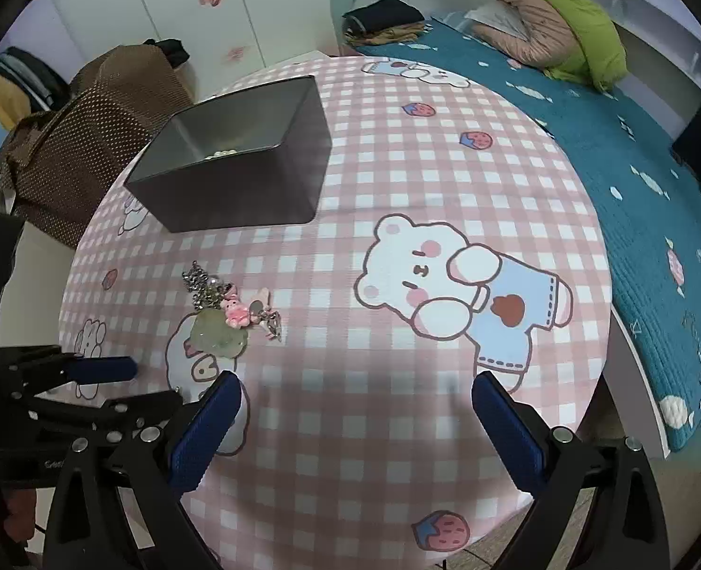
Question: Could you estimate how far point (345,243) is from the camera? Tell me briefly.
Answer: Roughly 18.5 cm.

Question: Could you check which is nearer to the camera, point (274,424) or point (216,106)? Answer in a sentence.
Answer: I'd say point (274,424).

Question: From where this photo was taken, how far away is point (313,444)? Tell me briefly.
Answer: About 13.6 cm from the camera.

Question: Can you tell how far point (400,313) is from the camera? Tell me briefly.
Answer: Roughly 16.0 cm.

